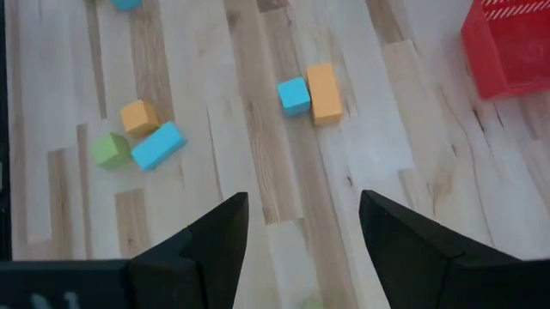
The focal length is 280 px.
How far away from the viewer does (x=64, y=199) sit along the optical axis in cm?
34.4

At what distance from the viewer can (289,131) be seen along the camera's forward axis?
32.6 cm

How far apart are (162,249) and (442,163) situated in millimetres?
314

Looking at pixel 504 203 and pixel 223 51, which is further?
pixel 223 51

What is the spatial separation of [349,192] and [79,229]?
327 mm

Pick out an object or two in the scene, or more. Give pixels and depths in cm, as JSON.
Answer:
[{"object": "orange bar", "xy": [324, 93], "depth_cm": 29.9}, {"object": "blue cube", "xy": [292, 95], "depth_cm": 30.2}]

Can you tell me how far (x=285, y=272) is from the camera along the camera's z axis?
30.1cm

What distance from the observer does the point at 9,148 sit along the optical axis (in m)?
0.364

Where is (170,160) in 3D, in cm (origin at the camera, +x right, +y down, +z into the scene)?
(-13.2, 0.3, 33.7)

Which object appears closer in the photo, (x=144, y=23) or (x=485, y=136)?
(x=485, y=136)

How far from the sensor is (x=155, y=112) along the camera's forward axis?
342mm

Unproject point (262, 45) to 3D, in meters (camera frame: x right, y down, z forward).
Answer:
(-0.021, -0.140, 0.348)

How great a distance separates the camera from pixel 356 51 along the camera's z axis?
0.333m

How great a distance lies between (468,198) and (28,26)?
2.019 feet

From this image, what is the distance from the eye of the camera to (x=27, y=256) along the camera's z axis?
0.337 meters

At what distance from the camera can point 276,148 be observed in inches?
12.78

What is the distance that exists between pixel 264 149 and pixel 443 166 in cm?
19.8

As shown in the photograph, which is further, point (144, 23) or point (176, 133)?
point (144, 23)
